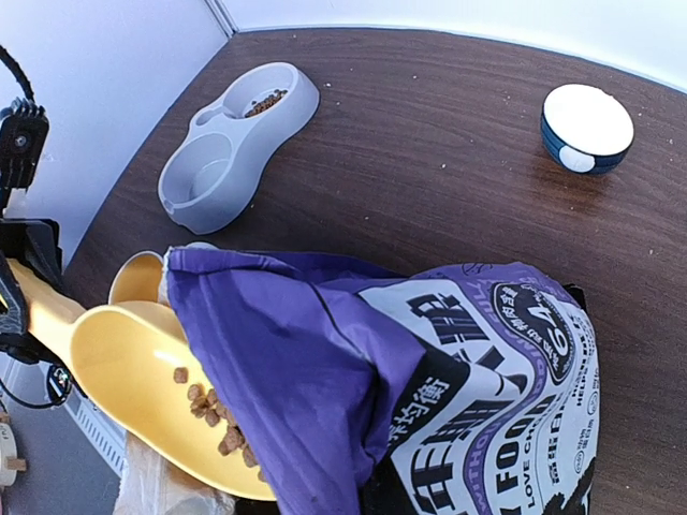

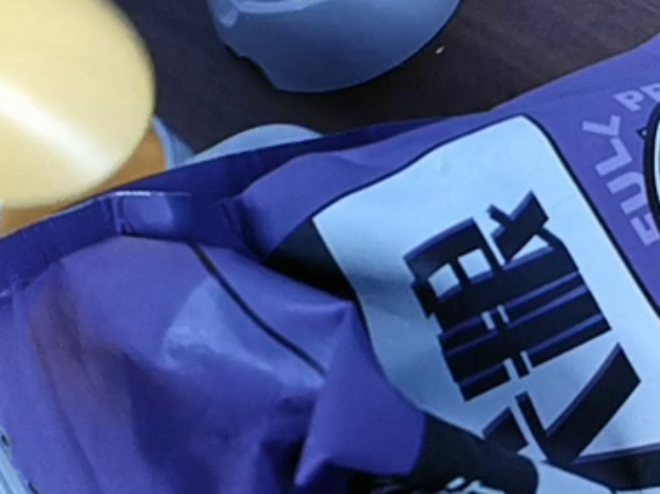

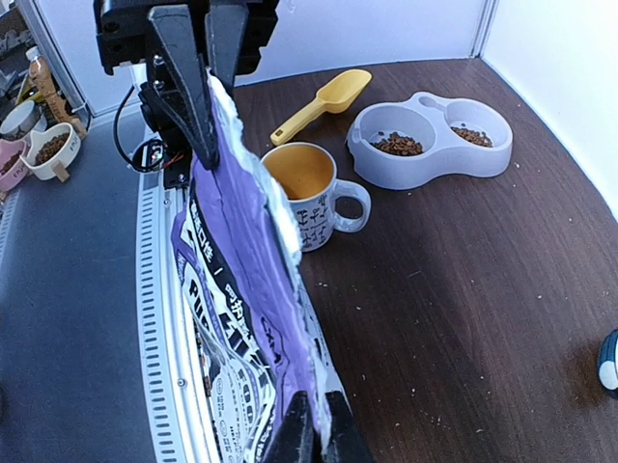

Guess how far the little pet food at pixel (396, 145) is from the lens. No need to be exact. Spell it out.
five hundred seven millimetres

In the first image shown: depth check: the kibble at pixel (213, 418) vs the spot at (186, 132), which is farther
the spot at (186, 132)

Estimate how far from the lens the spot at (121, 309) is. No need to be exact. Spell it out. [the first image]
one hundred twenty-two millimetres

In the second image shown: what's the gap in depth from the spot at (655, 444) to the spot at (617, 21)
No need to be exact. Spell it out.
one hundred eighty-seven millimetres

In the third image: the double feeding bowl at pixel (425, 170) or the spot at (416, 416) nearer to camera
the spot at (416, 416)

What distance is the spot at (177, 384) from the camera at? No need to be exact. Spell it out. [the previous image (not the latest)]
seventy-three millimetres

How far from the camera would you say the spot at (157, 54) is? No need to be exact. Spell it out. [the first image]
six hundred thirty-two millimetres

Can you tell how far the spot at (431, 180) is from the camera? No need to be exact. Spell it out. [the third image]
four hundred ninety-three millimetres

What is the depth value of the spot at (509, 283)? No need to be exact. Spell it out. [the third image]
three hundred ninety-nine millimetres

